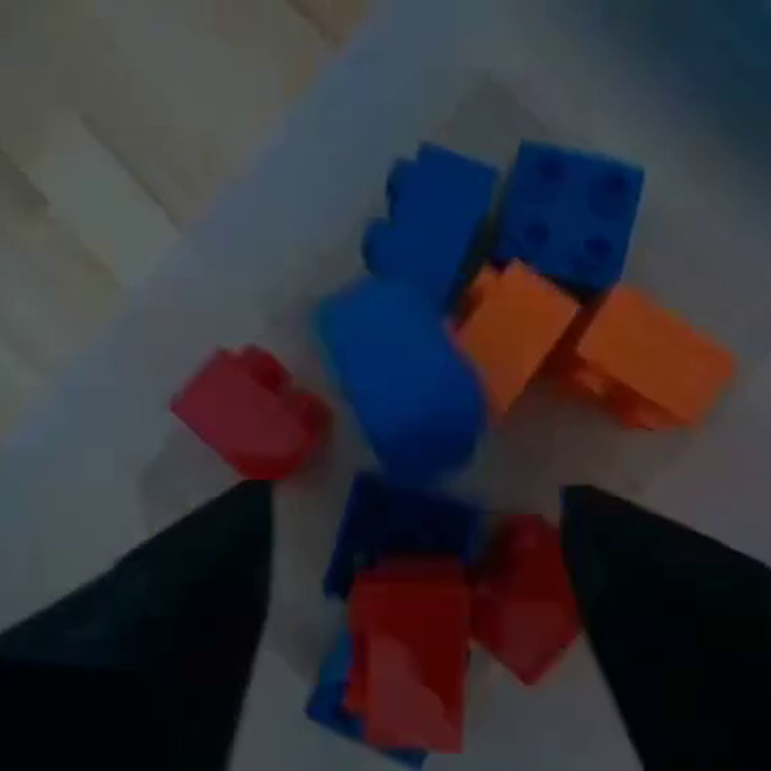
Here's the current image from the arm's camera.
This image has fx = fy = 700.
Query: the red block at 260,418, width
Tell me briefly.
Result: Close to 0.032 m.
